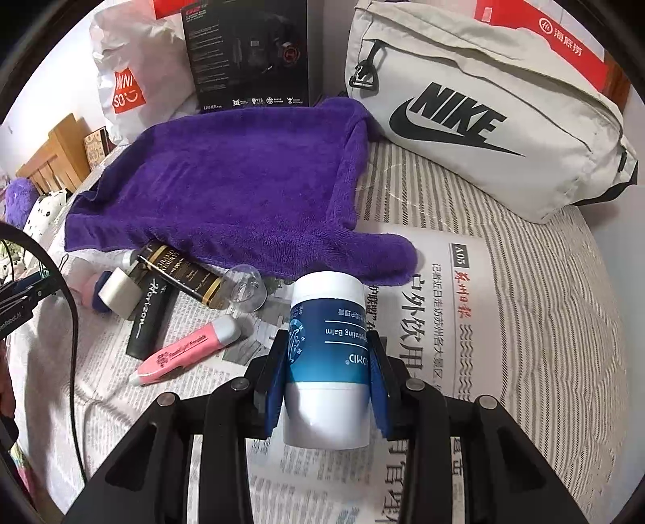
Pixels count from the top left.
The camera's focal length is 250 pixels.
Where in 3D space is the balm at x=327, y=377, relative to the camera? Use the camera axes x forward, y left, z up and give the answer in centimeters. (8.2, 0.0, -3.6)
